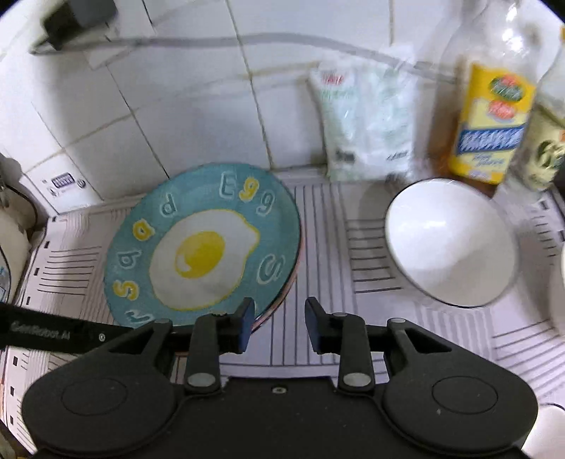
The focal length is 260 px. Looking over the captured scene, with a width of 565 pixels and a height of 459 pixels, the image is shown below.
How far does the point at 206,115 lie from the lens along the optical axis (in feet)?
0.915

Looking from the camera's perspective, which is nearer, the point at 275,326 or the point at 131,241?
the point at 275,326

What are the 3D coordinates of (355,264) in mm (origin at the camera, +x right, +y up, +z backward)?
(72, -21, -239)

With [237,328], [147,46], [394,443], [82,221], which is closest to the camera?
[394,443]

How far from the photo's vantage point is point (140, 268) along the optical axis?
24.3cm

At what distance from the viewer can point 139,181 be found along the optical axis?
0.358 meters

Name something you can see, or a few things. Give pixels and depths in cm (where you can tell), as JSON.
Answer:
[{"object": "yellow-labelled bottle", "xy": [491, 117]}, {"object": "white bag", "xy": [367, 120], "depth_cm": 23.1}, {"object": "white bowl", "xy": [448, 244], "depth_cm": 22.0}]

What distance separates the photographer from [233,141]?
0.314m

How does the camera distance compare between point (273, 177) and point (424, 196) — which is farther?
point (273, 177)

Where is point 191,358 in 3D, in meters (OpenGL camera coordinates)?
(-0.024, -0.032, -0.064)

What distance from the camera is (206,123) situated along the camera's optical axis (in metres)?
0.289

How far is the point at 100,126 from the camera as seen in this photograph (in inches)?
10.54

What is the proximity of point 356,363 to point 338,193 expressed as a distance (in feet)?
0.835

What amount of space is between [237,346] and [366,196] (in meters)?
0.244

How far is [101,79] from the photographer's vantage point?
211 millimetres

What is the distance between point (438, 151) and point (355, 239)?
0.191 metres

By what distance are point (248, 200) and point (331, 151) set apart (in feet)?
0.354

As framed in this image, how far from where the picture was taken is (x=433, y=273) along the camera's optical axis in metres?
0.218
